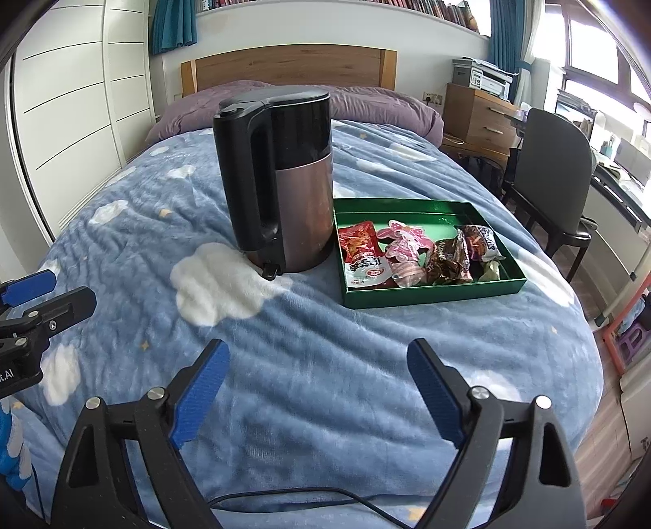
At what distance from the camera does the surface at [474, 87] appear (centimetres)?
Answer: 113.0 cm
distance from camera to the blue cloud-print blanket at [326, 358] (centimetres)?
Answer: 25.2 cm
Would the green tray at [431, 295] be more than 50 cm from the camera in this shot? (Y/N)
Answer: N
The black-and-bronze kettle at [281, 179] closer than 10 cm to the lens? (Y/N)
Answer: N
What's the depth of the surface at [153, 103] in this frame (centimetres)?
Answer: 130.4 cm
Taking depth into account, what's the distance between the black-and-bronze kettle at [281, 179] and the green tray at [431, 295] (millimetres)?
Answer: 229 mm
